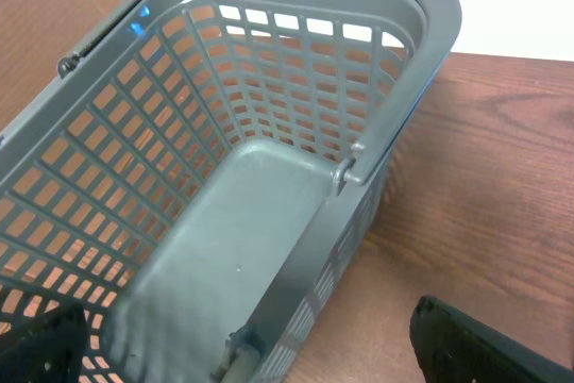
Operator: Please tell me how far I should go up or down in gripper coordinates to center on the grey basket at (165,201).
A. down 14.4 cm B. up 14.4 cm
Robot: A.
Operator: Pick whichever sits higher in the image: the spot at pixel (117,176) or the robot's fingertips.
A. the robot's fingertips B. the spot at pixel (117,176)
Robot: B.
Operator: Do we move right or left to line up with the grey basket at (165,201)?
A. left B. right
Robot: A.
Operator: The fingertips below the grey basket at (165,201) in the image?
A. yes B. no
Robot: A.
